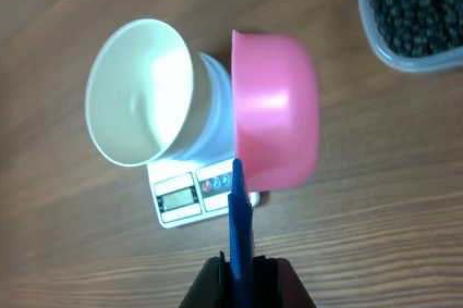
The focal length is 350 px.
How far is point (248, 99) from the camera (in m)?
0.134
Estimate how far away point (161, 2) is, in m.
0.531
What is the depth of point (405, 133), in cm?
34.7
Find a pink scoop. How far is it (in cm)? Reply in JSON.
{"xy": [273, 79], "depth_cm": 13.6}
